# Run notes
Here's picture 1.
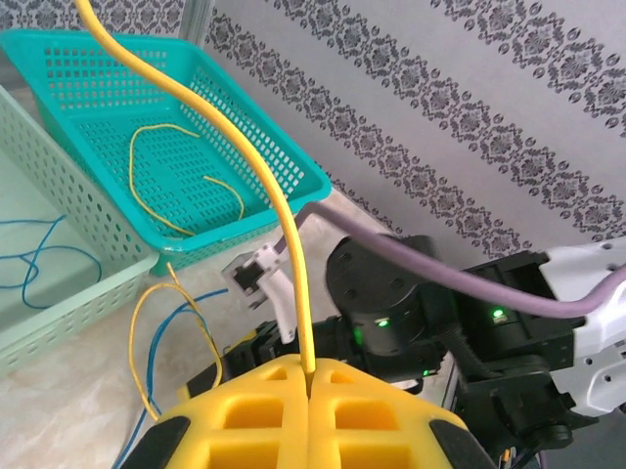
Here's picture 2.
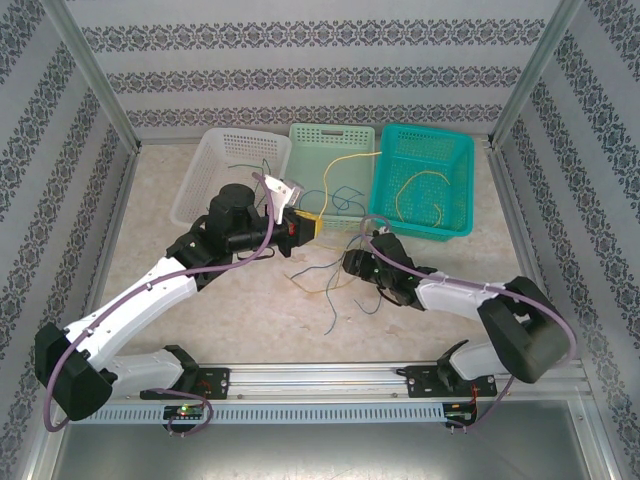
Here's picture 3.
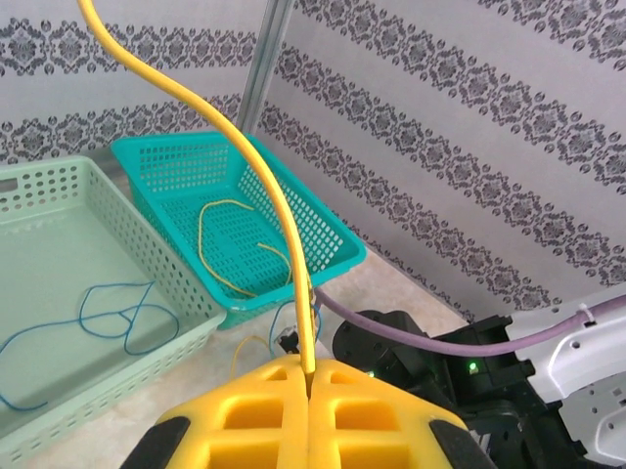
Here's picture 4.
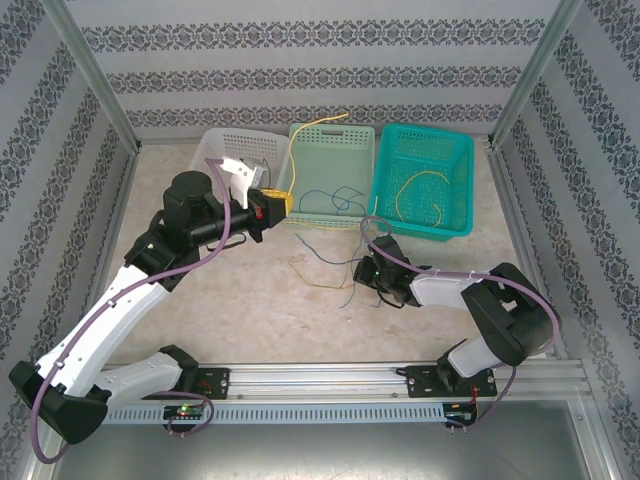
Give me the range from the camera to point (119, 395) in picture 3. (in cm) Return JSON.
{"answer_cm": 39.4}

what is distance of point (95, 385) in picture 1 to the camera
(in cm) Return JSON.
{"answer_cm": 33.4}

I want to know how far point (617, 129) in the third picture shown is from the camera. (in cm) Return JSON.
{"answer_cm": 55.0}

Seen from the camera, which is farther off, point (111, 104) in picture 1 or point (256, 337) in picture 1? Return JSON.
{"answer": "point (111, 104) in picture 1"}

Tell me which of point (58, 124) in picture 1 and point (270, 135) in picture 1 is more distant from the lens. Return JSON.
{"answer": "point (270, 135) in picture 1"}

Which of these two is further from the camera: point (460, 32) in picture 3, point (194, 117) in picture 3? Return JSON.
{"answer": "point (194, 117) in picture 3"}

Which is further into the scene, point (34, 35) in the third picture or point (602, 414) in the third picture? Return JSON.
{"answer": "point (34, 35) in the third picture"}

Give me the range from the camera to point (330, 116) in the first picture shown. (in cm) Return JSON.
{"answer_cm": 71.9}

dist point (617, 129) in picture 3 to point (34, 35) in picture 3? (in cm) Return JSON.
{"answer_cm": 80.2}

